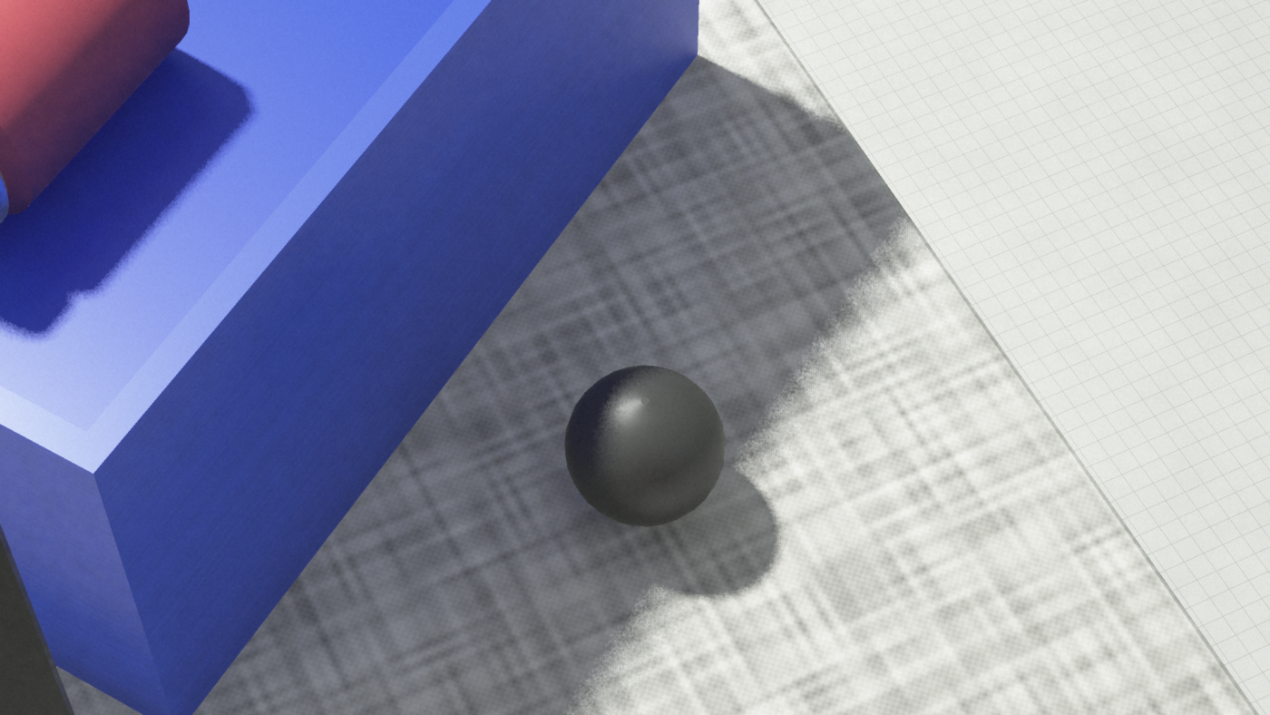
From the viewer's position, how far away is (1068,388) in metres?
1.434

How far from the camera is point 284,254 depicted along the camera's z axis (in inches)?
22.50

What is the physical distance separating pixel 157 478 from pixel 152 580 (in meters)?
0.032

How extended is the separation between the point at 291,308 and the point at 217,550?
0.064 meters

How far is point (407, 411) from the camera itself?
67.8 centimetres

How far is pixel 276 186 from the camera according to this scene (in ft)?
2.394

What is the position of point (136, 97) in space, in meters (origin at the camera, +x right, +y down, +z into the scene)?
(-0.146, -0.076, 0.749)

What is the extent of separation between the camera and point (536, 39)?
64.8 centimetres

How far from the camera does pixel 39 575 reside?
0.601 m

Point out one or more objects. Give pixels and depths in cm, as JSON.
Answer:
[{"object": "ball", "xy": [645, 445], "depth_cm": 63.7}]

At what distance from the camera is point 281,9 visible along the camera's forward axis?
2.522 ft

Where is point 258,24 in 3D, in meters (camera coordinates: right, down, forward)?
(-0.113, -0.099, 0.765)

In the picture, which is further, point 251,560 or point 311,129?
point 311,129

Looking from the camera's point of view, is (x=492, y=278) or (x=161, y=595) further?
(x=492, y=278)

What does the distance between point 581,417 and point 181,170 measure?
0.160 meters

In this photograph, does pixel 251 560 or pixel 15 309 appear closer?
pixel 251 560

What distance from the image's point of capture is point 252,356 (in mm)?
579

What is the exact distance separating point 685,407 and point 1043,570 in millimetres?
103
